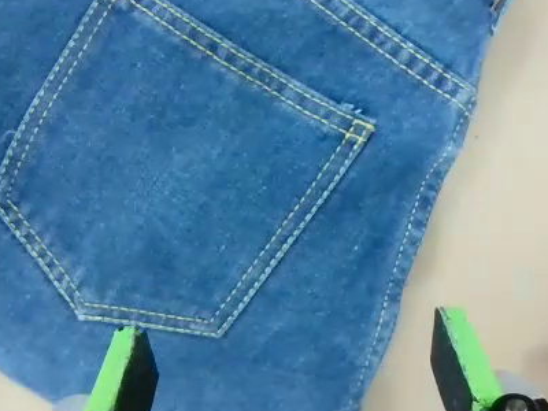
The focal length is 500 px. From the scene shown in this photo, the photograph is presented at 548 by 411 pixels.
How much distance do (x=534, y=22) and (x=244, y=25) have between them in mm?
144

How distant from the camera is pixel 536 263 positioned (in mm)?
232

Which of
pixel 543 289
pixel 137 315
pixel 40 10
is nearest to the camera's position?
pixel 40 10

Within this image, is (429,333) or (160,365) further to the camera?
(429,333)

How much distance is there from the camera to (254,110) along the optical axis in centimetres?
20.3

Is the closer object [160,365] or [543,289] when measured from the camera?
[160,365]

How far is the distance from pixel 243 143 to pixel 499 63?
5.08 inches

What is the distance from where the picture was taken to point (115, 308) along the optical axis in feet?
0.69

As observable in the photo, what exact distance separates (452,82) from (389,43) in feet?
0.10

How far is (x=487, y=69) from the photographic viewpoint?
218mm

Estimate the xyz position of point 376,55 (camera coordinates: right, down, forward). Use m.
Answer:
(0.041, -0.061, 0.194)

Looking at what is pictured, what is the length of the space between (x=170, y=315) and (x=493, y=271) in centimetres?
15.8

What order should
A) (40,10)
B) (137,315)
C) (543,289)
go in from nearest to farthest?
1. (40,10)
2. (137,315)
3. (543,289)

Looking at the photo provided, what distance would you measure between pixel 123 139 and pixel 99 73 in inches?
1.19

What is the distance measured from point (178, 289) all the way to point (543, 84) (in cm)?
20.0

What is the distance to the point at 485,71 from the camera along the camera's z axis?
21.8 cm

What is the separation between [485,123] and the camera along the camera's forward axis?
0.22m

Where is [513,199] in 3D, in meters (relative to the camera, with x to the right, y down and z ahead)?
(0.118, -0.003, 0.227)

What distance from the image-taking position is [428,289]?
0.23 metres

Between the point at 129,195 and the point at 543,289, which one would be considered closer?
the point at 129,195

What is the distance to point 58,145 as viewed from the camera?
19.7 cm

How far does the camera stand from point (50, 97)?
19.3 centimetres

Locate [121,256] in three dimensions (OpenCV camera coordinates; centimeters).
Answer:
(-6.7, 2.2, 21.0)
